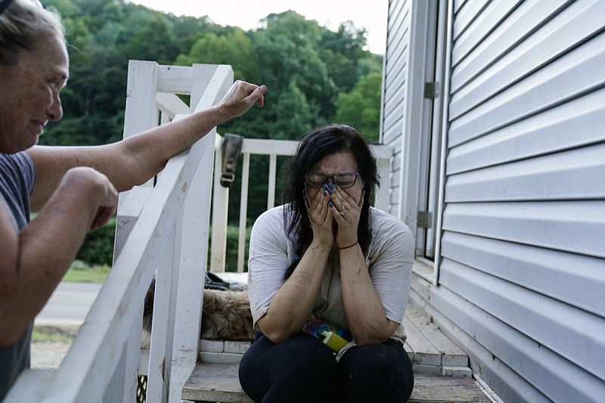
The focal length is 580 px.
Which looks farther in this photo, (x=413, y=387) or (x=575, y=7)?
(x=413, y=387)

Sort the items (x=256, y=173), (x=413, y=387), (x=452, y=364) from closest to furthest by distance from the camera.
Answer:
(x=413, y=387) → (x=452, y=364) → (x=256, y=173)

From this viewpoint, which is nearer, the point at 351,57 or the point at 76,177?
the point at 76,177

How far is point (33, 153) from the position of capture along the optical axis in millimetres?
1394

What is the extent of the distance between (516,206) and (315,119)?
2162 centimetres

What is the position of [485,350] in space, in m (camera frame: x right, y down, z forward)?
(0.67, 0.55, 2.13)

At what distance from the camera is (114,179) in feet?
4.95

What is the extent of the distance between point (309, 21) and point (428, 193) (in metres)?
25.8

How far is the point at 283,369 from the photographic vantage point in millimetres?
1629

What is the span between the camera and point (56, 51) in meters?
1.11

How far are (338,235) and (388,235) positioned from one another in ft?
0.59

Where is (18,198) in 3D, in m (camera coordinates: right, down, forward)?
(-0.59, -0.01, 1.20)

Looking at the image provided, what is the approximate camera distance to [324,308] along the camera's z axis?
1.87 meters

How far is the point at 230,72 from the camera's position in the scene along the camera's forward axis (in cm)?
205

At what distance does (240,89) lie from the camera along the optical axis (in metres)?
1.69

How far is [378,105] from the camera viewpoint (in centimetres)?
2283

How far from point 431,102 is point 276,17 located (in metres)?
25.9

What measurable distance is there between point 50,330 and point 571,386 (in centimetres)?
924

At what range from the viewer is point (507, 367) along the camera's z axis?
1.93 m

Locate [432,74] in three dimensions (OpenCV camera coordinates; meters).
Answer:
(0.85, -0.83, 3.78)

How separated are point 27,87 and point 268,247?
98 centimetres

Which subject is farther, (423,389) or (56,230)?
(423,389)

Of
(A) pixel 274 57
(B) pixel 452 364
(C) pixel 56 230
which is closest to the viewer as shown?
(C) pixel 56 230
